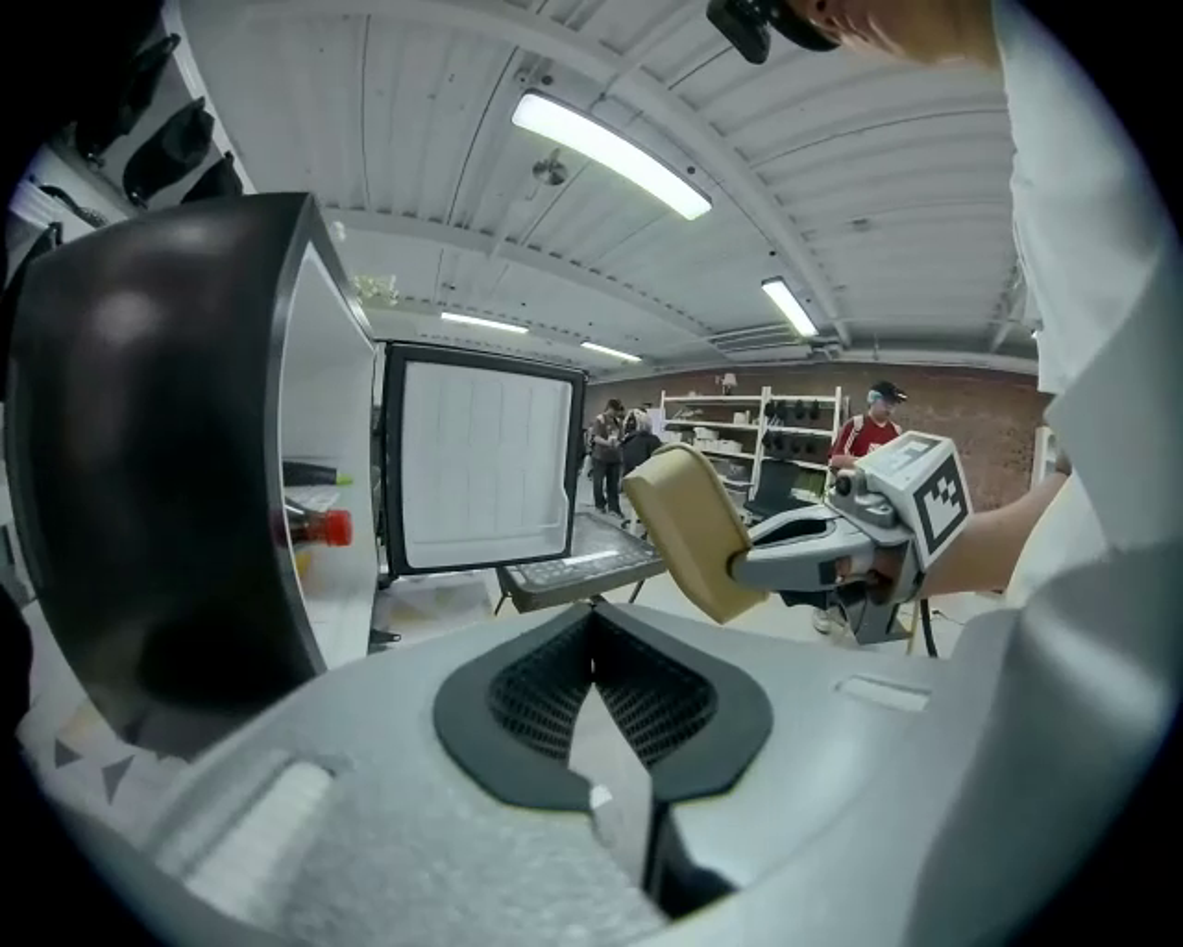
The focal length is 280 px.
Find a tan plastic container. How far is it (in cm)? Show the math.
Location: (688, 515)
Edges: (663, 552), (736, 513)
Span in the image = sqrt((736 - 663)^2 + (552 - 513)^2) = 83 px
Real span: about 6.4 cm
Depth = focal length * real span / span in the image = 280 * 6.4 / 83 = 21.6 cm
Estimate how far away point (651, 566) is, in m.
1.025
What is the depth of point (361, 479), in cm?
43.5
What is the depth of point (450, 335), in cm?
450.2
